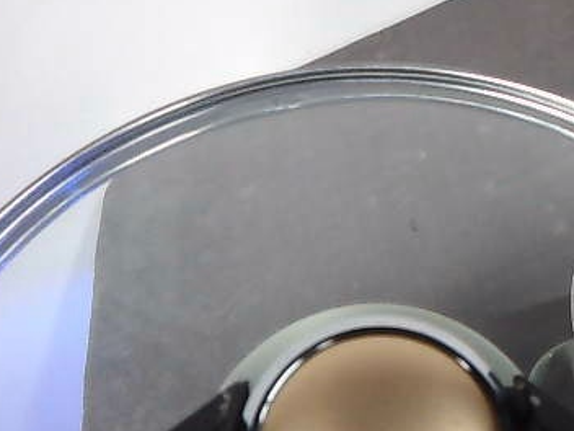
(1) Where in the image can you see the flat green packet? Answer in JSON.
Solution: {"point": null}
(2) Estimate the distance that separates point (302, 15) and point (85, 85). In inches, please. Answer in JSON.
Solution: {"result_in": 9.7}
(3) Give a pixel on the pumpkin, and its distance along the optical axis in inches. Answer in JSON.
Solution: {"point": null, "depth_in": null}
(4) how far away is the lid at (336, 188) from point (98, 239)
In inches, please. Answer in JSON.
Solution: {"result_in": 11.5}
